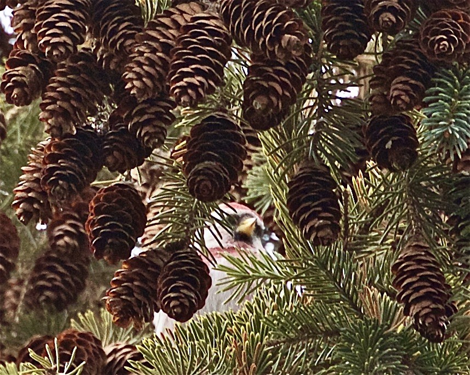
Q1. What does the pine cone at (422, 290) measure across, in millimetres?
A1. 21

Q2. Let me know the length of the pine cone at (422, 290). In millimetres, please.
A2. 44

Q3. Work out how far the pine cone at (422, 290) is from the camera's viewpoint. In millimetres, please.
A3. 520

